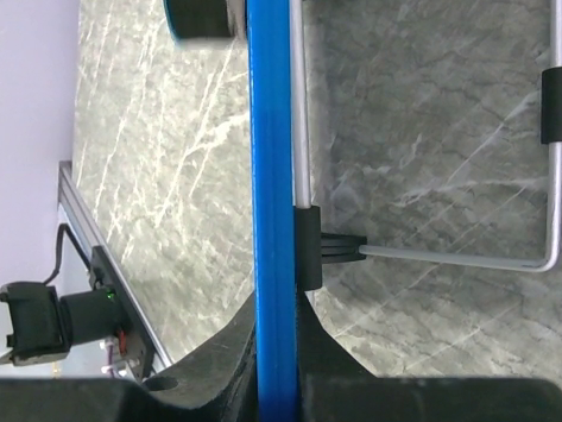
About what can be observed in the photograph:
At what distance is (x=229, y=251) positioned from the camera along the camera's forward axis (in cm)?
37.1

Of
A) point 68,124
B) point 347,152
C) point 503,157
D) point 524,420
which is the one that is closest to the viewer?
point 524,420

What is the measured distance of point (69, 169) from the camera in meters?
0.752

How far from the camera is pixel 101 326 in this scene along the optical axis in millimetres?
567

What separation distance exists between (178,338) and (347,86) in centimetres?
32.2

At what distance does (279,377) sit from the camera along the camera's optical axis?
0.069 meters

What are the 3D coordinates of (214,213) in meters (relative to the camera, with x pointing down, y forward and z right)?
(0.002, 0.386, -0.054)

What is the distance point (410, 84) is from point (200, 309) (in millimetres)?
283

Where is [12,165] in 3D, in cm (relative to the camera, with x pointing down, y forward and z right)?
(-6.8, 72.7, -40.9)

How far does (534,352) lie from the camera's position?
18.3 cm

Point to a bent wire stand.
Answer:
[551,169]

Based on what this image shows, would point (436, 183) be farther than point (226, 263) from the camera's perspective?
No

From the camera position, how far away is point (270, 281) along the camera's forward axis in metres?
0.066

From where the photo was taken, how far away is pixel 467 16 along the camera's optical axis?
7.80 inches

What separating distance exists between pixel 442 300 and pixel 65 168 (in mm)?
693

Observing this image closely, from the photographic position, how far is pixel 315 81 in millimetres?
276

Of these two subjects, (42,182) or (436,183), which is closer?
(436,183)

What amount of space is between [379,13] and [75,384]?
0.784 feet
